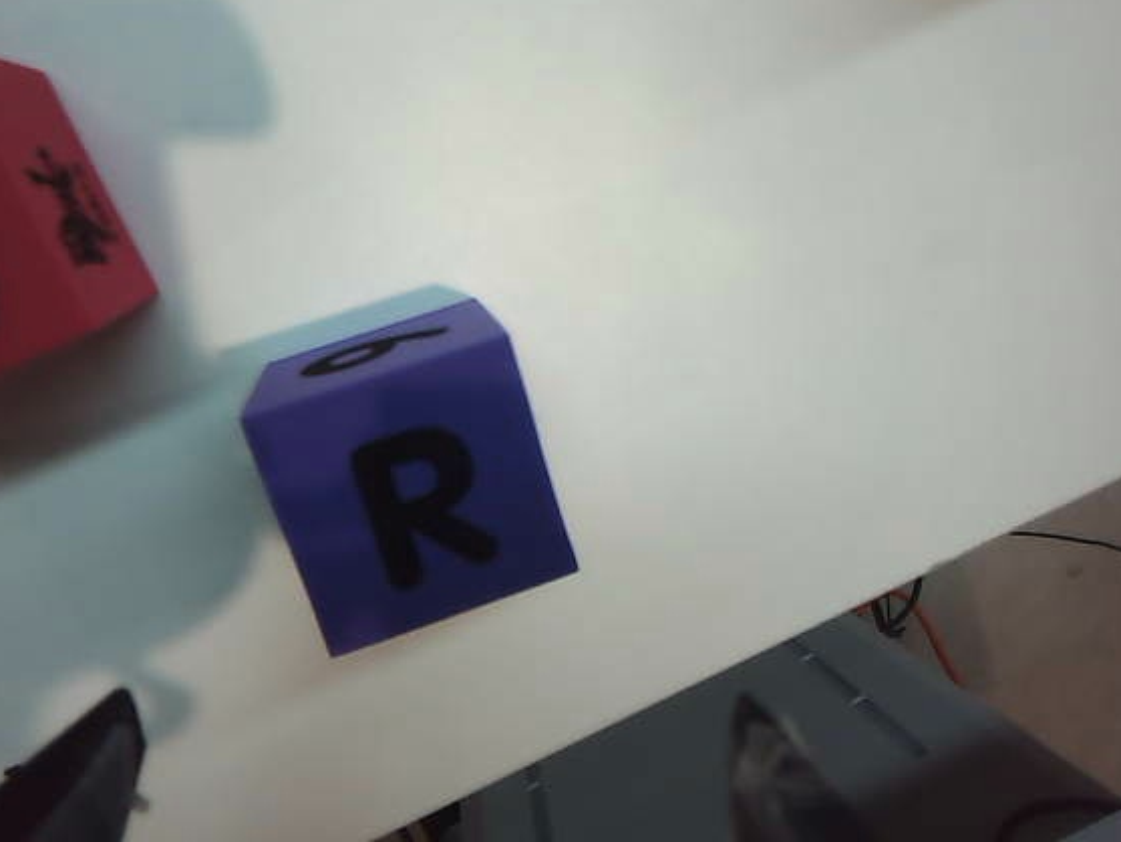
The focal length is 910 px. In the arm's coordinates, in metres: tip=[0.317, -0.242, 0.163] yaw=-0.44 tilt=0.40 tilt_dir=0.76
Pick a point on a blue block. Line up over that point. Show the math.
Blue block: pixel (393, 440)
Spot straight below the gripper: (408, 509)
Error right in the picture ~ -0.003 m
Error up in the picture ~ 0.013 m
Picture right, in the arm's axes = (cos(yaw), sin(yaw)) = (cos(-0.44), sin(-0.44)) = (0.905, -0.426)
Picture up, in the arm's axes = (-sin(yaw), cos(yaw)) = (0.426, 0.905)
Move = error right * picture right + error up * picture up = -0.003 * (0.905, -0.426) + 0.013 * (0.426, 0.905) = (0.003, 0.013) m
Target = tip + move = (0.317, -0.242) + (0.003, 0.013) = (0.320, -0.229) m
Distance to move = sqrt(0.003**2 + 0.013**2) = 0.013 m
Lined up to begin with (within 0.02 m)? 0.013 < 0.02, so yes
